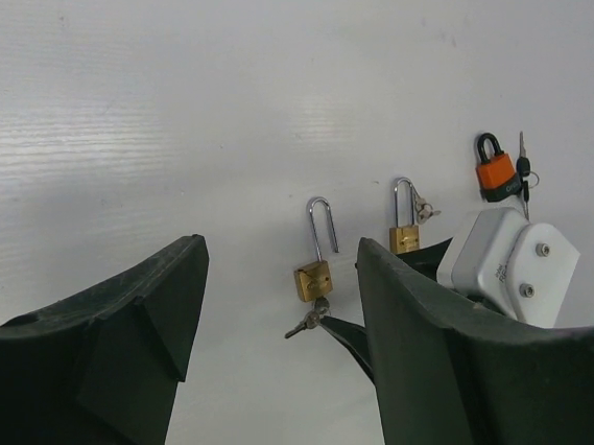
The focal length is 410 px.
L/R offset to the orange padlock at 495,169 from the tips? In metres, please. -> Right 0.219 m.
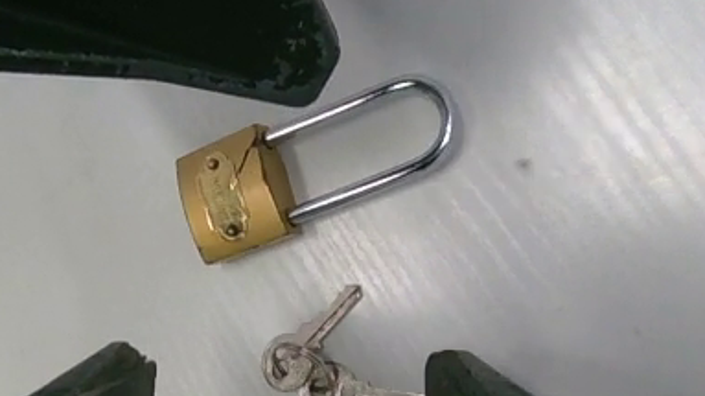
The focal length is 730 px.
L/R offset to the brass padlock at 236,198 from the tips? In metres, please. -> Left 0.014 m.
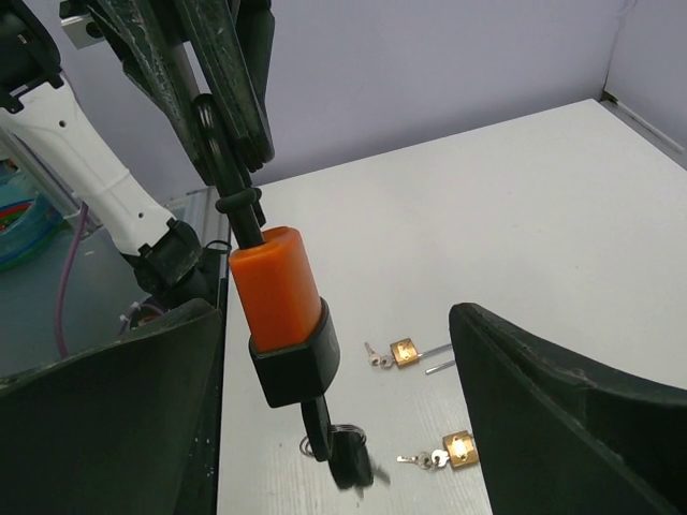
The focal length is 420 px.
L/R offset to the orange lock at 277,284 from the tips? In metres, please. -> Left 0.013 m.
